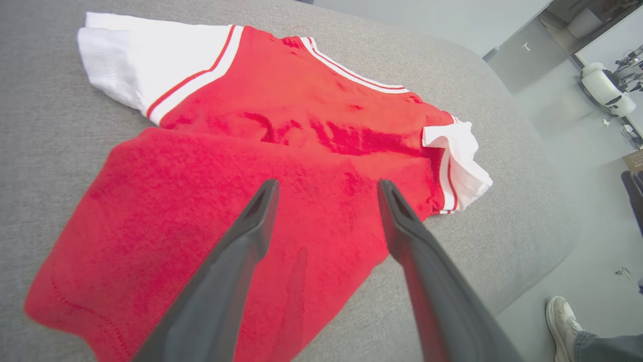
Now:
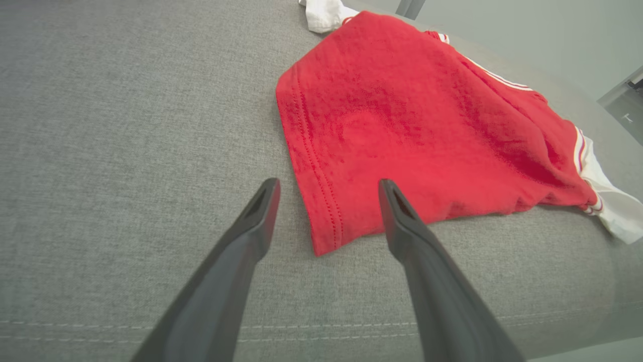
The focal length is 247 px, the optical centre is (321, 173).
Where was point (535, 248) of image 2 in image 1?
[406, 325]
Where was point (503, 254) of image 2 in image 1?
[374, 350]
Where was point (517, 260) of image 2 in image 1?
[388, 348]
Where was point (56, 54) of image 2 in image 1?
out of view
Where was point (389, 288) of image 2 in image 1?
out of view
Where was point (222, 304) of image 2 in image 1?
on the gripper
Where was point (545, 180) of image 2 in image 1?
hidden
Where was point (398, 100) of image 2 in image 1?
hidden
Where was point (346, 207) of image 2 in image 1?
out of view
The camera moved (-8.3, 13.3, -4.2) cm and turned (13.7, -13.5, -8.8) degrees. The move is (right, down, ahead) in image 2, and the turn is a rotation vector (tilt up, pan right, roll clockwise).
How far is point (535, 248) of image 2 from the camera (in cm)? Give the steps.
Match in image 1: (406, 325)
Lens distortion: too large to triangulate
Estimated depth ≈ 20.0 cm
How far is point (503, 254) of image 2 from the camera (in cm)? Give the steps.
Match in image 1: (374, 350)
Lens distortion: small
Corrected for the turn = (374, 350) rotated by (-13.7, 13.5, 8.8) degrees = (419, 497)
Disparity in y = 497 - 254 = 243 px
Pixels from centre = 497 - 173 = 324 px
Depth = (focal length × move down - pixels from centre × move ahead) / disparity = (247 × 13.3 - 324 × (-4.2)) / 243 = (3285.1 - (-1360.8)) / 243 = 4645.9 / 243 = 19.1 cm
